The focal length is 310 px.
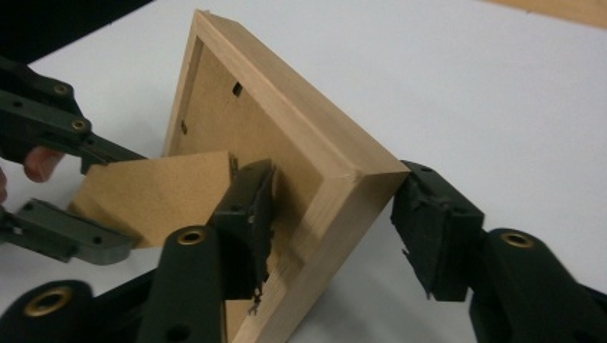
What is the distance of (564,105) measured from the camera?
0.20 metres

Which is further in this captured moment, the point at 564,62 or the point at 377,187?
the point at 564,62

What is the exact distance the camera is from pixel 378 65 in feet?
0.85

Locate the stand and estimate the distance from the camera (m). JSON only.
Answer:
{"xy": [158, 193], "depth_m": 0.131}

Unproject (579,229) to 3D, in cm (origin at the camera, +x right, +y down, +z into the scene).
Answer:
(14.2, 2.9, 15.8)

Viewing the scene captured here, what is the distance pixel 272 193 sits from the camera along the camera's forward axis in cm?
9.9

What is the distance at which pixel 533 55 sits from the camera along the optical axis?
0.23 m

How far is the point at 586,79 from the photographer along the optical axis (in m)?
0.21

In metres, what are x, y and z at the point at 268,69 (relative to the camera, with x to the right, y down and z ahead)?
(-0.012, -0.035, 0.106)

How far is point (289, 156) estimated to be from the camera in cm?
9.5

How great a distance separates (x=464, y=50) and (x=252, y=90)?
224 millimetres

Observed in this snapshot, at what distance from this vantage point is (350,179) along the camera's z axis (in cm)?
7.1

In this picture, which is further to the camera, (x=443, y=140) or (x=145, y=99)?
(x=145, y=99)

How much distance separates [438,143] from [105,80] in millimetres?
330

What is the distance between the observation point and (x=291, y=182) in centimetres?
9.4

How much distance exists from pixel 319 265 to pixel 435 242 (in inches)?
1.24

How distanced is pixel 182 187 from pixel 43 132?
2.93 inches

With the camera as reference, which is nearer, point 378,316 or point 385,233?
point 378,316
